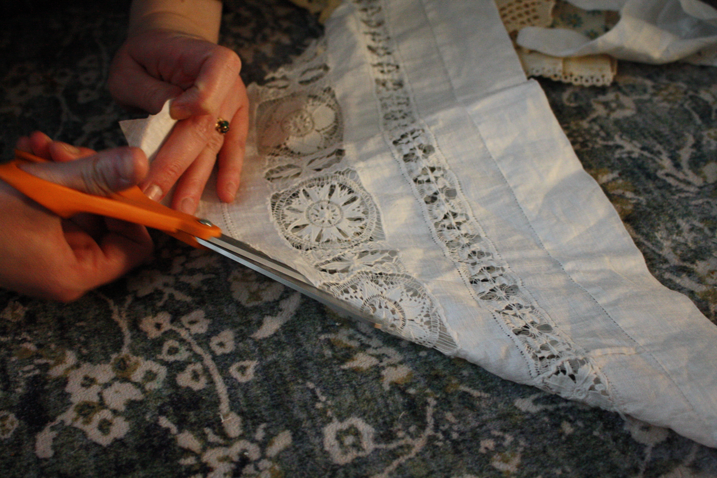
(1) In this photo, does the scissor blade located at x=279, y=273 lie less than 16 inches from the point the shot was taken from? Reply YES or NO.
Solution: YES
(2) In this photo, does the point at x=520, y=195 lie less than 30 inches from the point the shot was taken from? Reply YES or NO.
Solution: YES
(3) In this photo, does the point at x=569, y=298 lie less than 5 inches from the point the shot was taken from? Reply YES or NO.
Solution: NO
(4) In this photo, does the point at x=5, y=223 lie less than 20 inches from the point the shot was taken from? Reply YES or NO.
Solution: YES
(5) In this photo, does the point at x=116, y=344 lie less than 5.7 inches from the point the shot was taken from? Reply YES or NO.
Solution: NO
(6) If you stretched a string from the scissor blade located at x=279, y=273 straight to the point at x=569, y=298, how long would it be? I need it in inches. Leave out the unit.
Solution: 5
